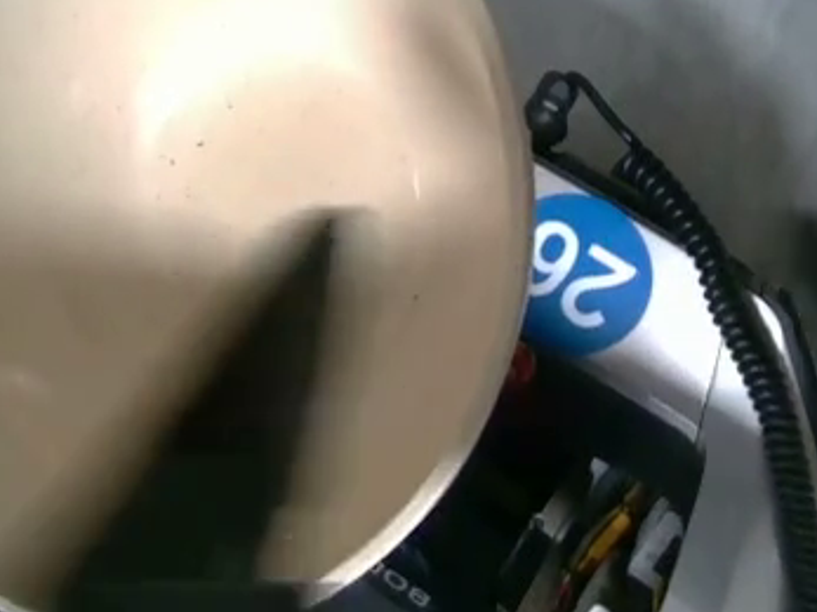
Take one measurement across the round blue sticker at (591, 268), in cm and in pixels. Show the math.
True size ≈ 9.8 cm
Opposite edges: (582, 354), (600, 200)
Size in pixels = √((600 − 582)² + (354 − 200)²) = 155 px
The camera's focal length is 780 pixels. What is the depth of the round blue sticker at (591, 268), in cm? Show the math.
Distance = focal length × true size ÷ size in pixels = 780 × 9.8 ÷ 155 = 49.3 cm
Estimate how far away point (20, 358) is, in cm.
15.2
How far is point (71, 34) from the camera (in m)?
0.14
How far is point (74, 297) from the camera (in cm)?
15.8
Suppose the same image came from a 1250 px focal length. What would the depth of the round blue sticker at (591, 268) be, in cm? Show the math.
Distance = focal length × true size ÷ size in pixels = 1250 × 9.8 ÷ 155 = 79.0 cm
